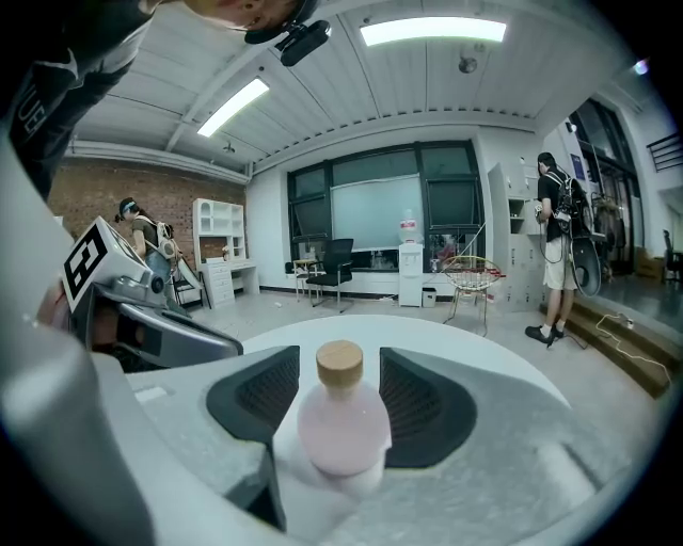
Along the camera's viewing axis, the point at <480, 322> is 4.5 ft out.
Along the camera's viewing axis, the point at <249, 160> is 9.3 ft out.
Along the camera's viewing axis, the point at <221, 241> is 9.5 ft out.
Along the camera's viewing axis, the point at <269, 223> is 10.4 ft out.
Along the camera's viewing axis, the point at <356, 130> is 7.0 ft out.
